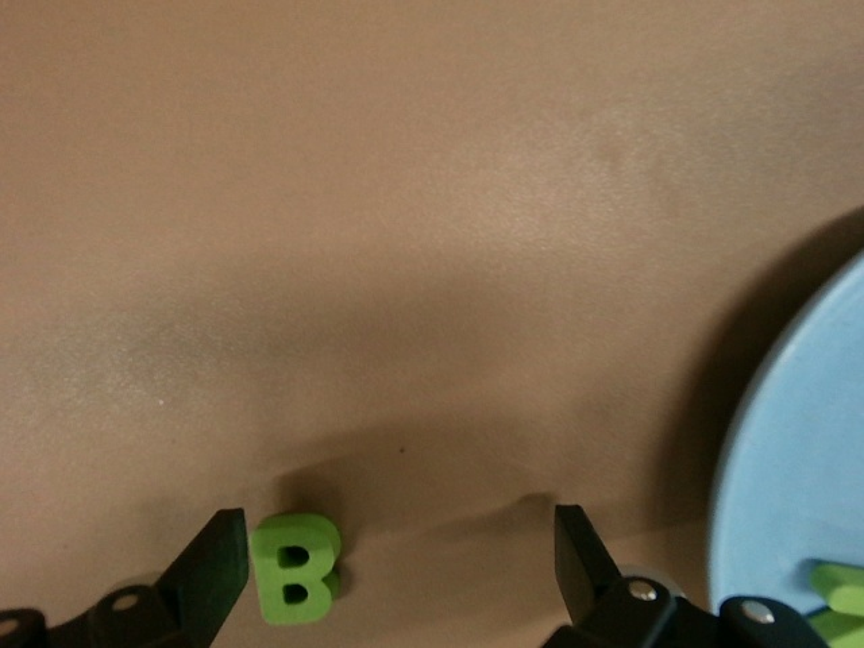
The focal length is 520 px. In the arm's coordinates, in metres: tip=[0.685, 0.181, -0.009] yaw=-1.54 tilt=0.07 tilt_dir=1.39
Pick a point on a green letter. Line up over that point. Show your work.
Green letter: at (840, 590)
Going straight down, the gripper lands at: (400, 516)
Offset right in the image ≈ 0.126 m
Offset up in the image ≈ -0.015 m
Image right, in the arm's axes = (cos(yaw), sin(yaw)) = (cos(-1.54), sin(-1.54)) = (0.031, -1.000)
Image up, in the arm's axes = (-sin(yaw), cos(yaw)) = (1.000, 0.031)
Move = offset right × image right + offset up × image up = 0.126 × (0.031, -1.000) + (-0.015) × (1.000, 0.031) = (-0.011, -0.126) m
New position = tip + move = (0.685, 0.181) + (-0.011, -0.126) = (0.674, 0.055) m
Distance to move = √((-0.011)² + (-0.126)²) = 0.126 m
Lined up to begin with (within 0.02 m)? 0.126 ≥ 0.02, so no
